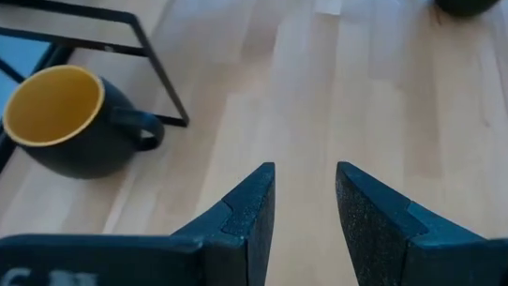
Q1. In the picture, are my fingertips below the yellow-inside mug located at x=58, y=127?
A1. yes

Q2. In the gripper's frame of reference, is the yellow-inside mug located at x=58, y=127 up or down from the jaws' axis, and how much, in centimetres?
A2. 6.1 cm down

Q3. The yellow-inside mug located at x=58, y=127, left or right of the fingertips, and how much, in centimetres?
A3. 24.1 cm to the left

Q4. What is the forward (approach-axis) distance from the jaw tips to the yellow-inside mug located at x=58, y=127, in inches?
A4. 7.8 in

